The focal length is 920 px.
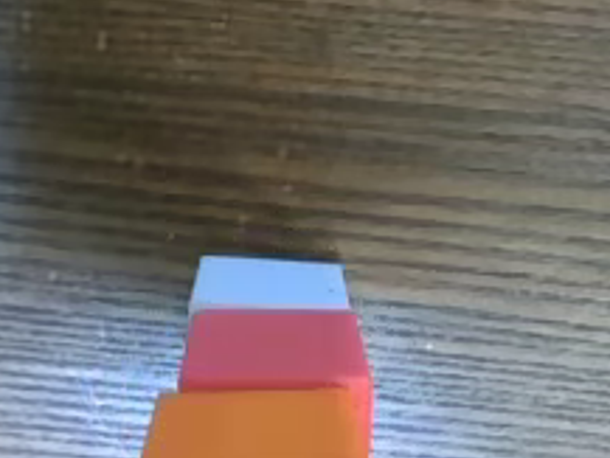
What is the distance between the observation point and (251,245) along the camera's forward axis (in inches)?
6.67

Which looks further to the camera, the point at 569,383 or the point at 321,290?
the point at 569,383

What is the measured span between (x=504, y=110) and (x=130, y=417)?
9.0cm

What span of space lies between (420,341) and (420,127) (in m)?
0.040

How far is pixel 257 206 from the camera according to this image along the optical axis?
0.168 m

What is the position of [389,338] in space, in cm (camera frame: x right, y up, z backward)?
(1.6, -2.1, -17.5)

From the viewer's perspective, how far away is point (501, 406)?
179 millimetres

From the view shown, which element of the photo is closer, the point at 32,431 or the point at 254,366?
the point at 254,366

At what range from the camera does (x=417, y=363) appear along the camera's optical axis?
0.578ft

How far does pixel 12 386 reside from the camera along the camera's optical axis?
0.572 feet

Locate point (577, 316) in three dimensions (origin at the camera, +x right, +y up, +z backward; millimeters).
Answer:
(51, -17, -175)

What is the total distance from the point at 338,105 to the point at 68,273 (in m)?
0.058

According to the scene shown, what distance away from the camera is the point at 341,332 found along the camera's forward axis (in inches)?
5.18

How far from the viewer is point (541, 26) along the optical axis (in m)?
0.162

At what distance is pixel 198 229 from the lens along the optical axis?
0.552 feet

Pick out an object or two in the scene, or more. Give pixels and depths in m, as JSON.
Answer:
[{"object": "orange cube", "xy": [254, 445], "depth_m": 0.103}]

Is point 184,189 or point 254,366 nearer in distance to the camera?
point 254,366

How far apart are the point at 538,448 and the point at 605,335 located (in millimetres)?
26
